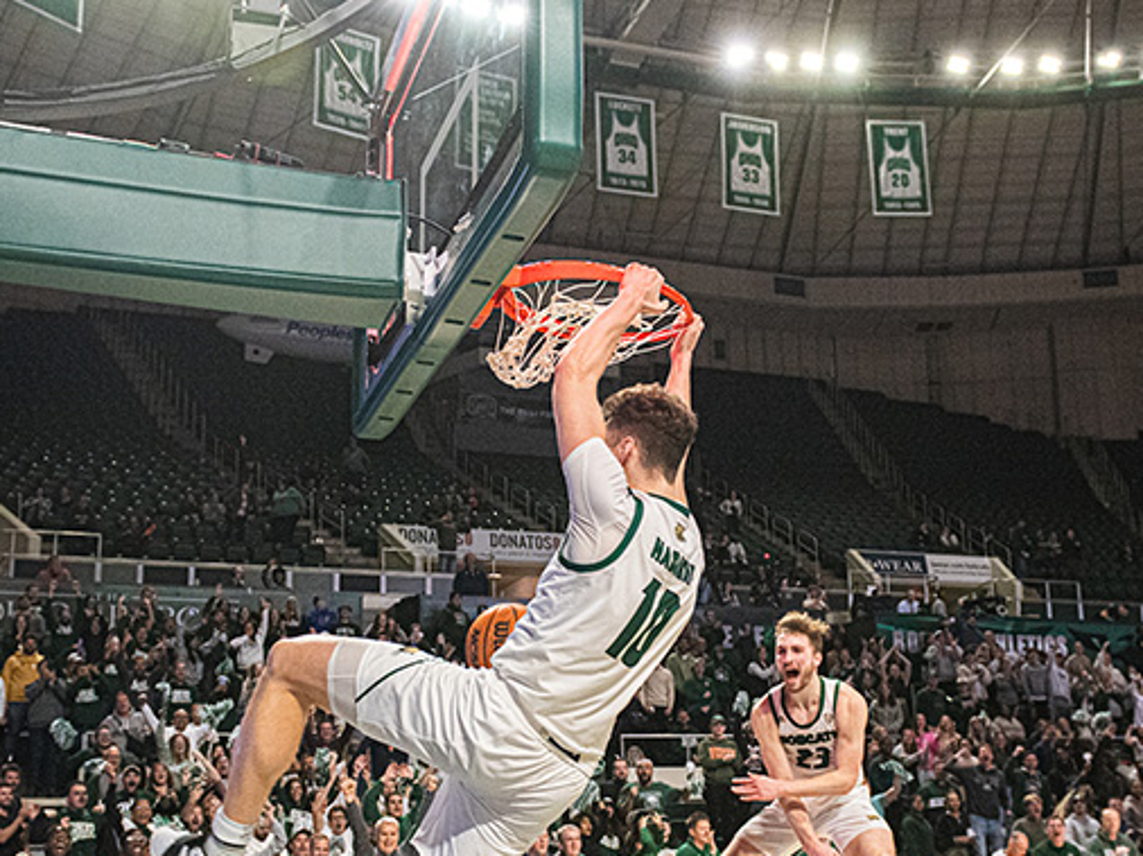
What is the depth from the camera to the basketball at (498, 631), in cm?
621.5
